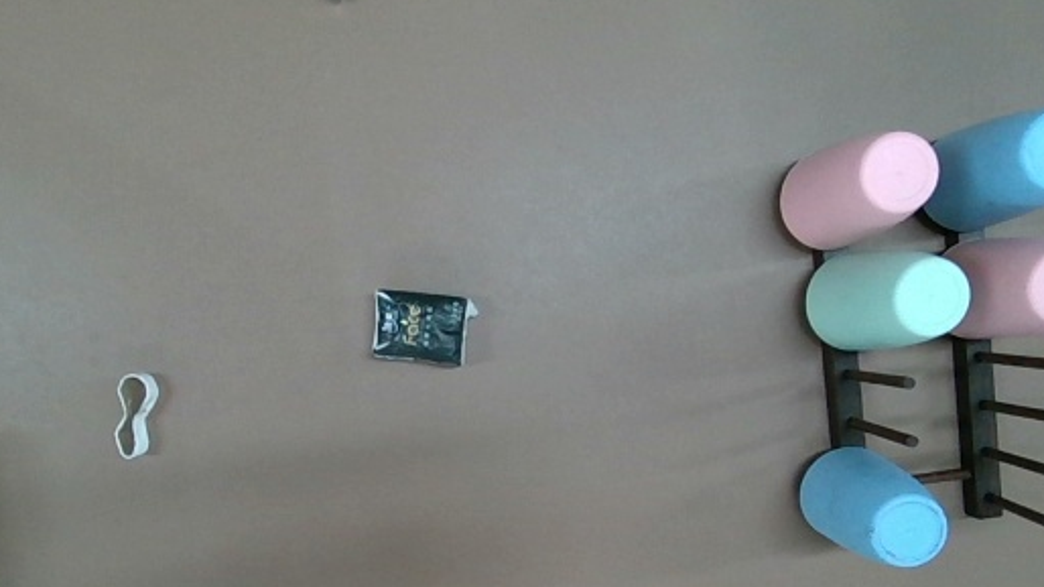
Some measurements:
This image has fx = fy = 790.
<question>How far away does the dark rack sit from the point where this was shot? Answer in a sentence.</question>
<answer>The camera is 651 mm from the dark rack.</answer>
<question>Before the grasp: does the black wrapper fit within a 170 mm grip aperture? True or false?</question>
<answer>true</answer>
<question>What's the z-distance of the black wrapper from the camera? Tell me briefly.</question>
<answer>Estimated at 644 mm.</answer>
